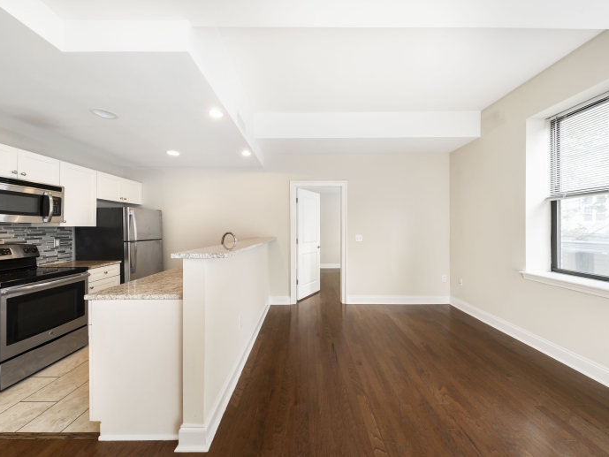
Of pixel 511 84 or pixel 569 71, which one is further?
pixel 511 84

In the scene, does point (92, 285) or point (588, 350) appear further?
point (92, 285)

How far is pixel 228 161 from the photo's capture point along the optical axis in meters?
3.80

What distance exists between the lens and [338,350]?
268 cm

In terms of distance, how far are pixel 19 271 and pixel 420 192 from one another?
506cm

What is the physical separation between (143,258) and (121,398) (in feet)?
8.08

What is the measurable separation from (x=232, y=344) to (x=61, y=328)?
1746 mm

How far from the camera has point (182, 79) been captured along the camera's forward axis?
1.72 meters

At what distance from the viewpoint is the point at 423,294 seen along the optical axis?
427cm

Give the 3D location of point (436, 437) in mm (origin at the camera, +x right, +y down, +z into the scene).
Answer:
(798, 1262, 1570)

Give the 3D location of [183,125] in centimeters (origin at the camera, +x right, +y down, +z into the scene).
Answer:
(-116, -98, 249)

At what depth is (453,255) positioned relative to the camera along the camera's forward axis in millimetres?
4147

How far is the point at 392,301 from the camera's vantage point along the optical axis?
4259 millimetres

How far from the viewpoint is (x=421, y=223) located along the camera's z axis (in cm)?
426

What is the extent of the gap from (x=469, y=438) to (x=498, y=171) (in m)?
2.89

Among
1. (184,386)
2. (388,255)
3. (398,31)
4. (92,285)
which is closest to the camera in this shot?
(184,386)

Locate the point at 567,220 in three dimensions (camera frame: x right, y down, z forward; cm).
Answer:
(265, -8, 261)

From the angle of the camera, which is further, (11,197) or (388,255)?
(388,255)

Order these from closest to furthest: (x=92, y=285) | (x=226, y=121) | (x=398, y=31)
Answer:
1. (x=398, y=31)
2. (x=226, y=121)
3. (x=92, y=285)

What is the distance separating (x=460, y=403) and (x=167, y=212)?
4403 mm

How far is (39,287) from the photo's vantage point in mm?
2249

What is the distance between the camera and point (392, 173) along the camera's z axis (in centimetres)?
425

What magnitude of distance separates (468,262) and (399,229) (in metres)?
1.07
